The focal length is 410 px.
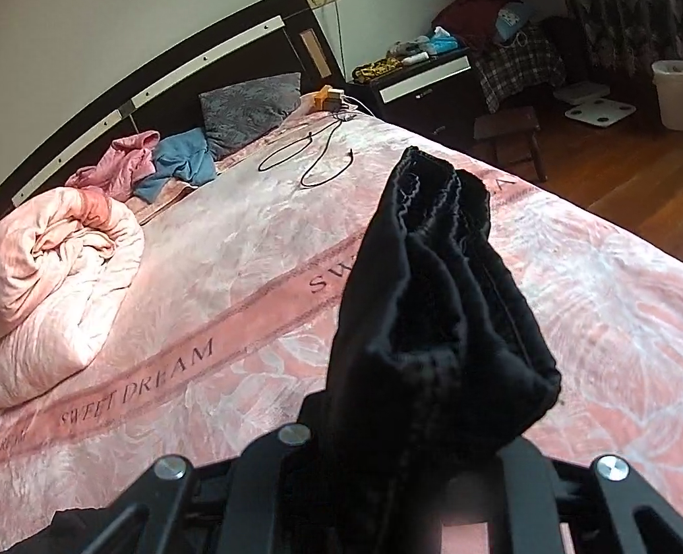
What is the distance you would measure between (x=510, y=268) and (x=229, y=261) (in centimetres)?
56.5

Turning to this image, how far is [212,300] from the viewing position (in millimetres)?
725

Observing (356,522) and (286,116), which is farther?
(286,116)

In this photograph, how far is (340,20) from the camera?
174.0 centimetres

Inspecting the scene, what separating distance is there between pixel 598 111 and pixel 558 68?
1.423ft

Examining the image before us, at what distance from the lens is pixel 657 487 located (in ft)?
0.66

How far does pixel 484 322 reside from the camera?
0.07 metres

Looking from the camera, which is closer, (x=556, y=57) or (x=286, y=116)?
(x=286, y=116)

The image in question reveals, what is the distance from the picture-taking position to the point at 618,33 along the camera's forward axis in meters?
1.53

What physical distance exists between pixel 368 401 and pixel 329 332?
1.455ft

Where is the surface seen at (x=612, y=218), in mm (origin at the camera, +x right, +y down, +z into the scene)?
(866, -184, 1080)

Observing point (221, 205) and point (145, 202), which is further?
point (145, 202)

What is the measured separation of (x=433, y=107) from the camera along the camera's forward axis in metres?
1.70

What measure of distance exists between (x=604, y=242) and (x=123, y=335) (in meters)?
0.92

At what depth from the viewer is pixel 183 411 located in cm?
51.8

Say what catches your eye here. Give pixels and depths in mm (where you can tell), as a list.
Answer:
- dark headboard (157, 91): 1647 mm
- rolled pink duvet (38, 282)
- bed (652, 328): 302 mm
- cable (325, 143)
- pants (434, 315): 76 mm
- nightstand (422, 82): 1635 mm

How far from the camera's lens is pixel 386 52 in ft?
6.13

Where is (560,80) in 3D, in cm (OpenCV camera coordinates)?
(122.8, -113.1, 187.4)
